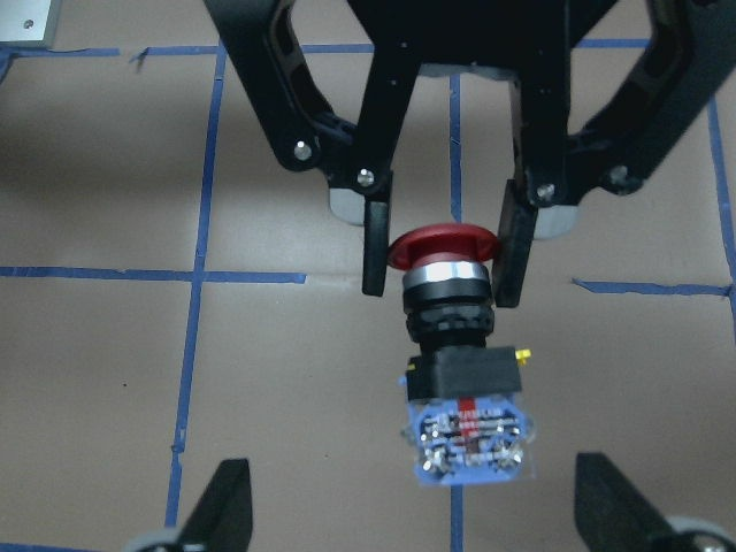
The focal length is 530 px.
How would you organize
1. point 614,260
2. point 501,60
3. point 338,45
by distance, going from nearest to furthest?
point 501,60 < point 614,260 < point 338,45

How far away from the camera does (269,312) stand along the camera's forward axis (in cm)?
48.8

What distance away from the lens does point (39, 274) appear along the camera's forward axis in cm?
51.4

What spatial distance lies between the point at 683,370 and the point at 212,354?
0.408 metres

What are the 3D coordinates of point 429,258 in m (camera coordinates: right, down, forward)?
(0.019, -0.006, 0.176)

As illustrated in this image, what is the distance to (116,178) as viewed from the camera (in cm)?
53.1

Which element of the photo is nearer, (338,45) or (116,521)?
(116,521)

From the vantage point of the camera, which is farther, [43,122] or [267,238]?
[43,122]

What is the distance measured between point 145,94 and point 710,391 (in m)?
0.597

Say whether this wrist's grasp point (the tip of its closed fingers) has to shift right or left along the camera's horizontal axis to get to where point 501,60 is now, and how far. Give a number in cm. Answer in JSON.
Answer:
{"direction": "right", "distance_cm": 2.1}

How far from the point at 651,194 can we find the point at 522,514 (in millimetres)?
303

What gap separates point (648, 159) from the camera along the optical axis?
0.475ft

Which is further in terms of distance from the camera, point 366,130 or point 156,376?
point 156,376

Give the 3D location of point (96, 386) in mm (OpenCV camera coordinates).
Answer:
(-249, 101, 484)

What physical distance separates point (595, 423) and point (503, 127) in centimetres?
28.1

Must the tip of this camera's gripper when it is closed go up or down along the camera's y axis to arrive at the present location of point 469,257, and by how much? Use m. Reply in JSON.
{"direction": "up", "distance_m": 0.064}

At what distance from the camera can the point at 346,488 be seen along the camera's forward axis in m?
0.449

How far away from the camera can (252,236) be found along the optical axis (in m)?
0.506

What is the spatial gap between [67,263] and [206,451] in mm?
227

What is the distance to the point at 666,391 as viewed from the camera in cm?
44.7

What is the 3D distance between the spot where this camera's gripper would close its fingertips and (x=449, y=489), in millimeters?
309

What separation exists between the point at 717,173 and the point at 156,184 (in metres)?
0.528

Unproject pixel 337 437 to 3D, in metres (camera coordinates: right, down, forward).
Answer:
(-0.028, 0.138, 0.459)

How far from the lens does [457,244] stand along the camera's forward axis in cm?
17.8

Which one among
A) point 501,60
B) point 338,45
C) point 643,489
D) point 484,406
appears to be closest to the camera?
point 501,60

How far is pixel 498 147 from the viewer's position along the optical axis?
50.8 cm

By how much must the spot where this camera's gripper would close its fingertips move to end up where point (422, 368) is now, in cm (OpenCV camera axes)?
(0.4, -2.9, 0.5)
